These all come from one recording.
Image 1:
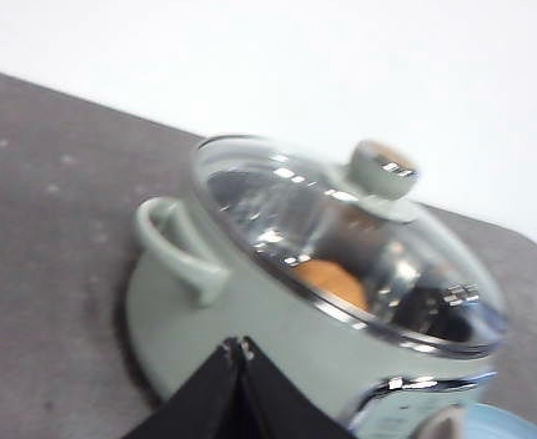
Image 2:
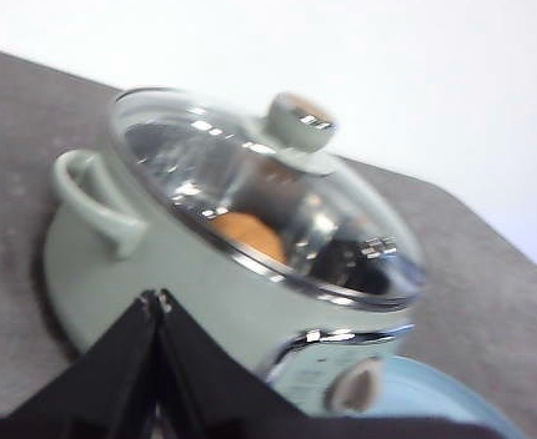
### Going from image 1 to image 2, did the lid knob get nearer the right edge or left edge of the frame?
left edge

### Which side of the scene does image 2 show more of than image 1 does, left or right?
right

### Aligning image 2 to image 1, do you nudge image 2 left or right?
right

